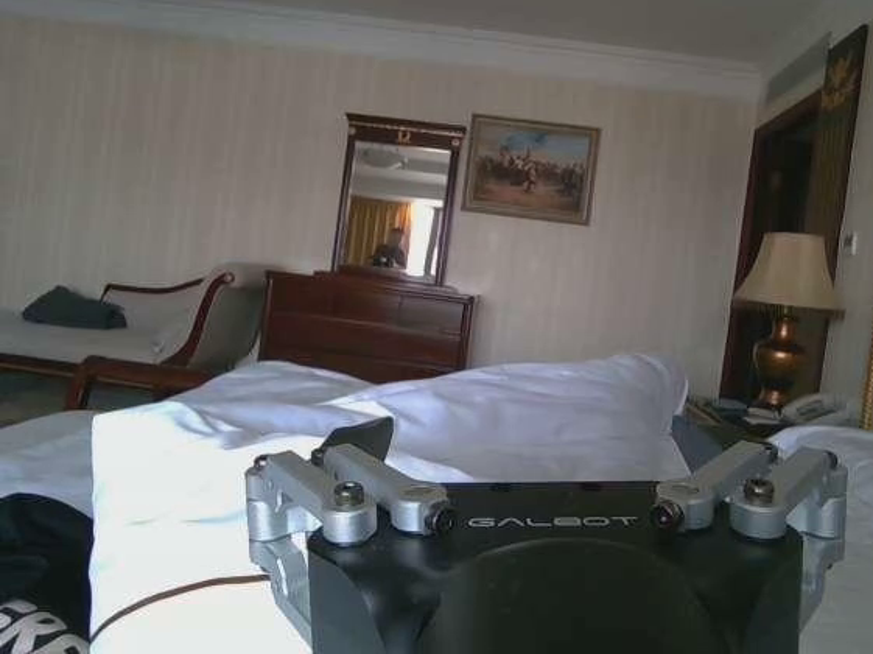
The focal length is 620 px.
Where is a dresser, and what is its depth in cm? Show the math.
Pixel: (371, 327)
Opposite edges: (262, 314), (469, 341)
Size in the image = √((469 - 262)² + (341 - 314)²) = 209 px
Physical size ≈ 111.7 cm
Depth = focal length · physical size / size in the image = 620 · 111.7 / 209 = 331.4 cm
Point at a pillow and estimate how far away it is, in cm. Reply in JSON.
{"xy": [59, 307], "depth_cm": 341.7}
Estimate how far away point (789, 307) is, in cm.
235.4
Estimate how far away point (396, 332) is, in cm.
326.2
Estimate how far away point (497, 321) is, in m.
3.70
